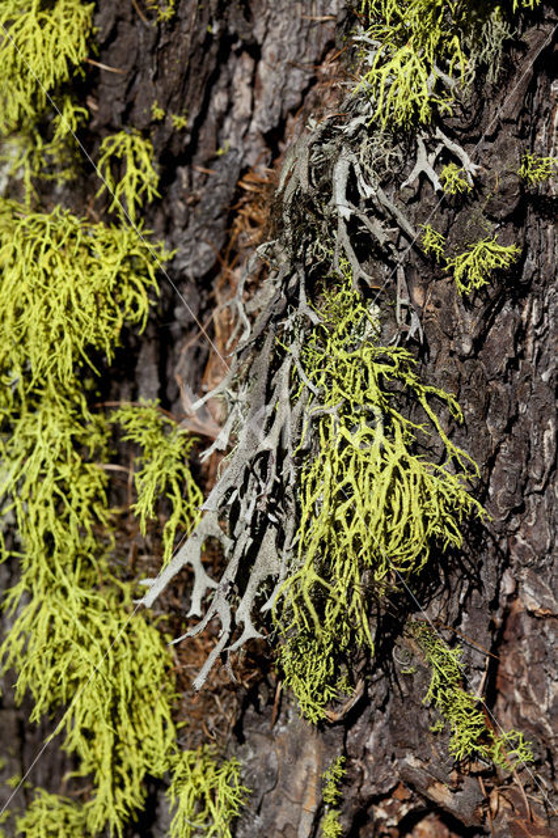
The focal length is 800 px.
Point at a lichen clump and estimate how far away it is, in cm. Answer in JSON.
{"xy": [364, 498], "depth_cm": 18.1}
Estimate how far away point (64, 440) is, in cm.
23.1
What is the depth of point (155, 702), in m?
0.231
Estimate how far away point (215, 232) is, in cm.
22.9
